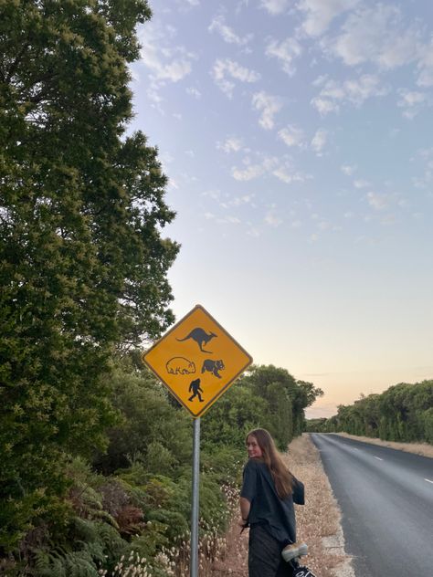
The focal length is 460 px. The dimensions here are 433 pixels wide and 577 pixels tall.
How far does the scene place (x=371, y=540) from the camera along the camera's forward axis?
30.1 feet

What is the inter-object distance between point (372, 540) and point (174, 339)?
7003mm

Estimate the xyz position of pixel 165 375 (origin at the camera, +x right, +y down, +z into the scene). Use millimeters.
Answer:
(-583, 1003, 5254)

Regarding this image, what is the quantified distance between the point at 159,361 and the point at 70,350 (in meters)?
1.53

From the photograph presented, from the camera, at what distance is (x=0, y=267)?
5.47 m

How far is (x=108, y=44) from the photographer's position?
808 cm

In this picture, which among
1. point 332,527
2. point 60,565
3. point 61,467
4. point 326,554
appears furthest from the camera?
point 332,527

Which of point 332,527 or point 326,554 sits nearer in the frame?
point 326,554

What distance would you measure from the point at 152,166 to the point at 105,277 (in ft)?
11.6

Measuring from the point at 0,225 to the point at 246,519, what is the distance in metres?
4.63

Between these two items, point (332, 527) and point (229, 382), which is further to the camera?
point (332, 527)

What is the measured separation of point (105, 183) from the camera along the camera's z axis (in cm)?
873

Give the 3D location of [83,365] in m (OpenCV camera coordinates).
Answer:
(-1.87, 1.08, 6.42)

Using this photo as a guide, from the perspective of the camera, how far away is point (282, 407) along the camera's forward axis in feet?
117

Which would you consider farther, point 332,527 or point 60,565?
point 332,527

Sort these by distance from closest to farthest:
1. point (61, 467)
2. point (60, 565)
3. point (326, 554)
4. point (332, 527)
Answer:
point (60, 565)
point (61, 467)
point (326, 554)
point (332, 527)

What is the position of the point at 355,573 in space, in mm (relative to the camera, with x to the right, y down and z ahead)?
(2186, 4480, 7172)

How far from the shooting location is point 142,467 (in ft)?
32.2

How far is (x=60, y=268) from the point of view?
19.5 ft

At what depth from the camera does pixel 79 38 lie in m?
7.35

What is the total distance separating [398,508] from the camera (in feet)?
39.7

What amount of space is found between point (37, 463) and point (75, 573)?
49.7 inches

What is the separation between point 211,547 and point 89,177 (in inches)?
265
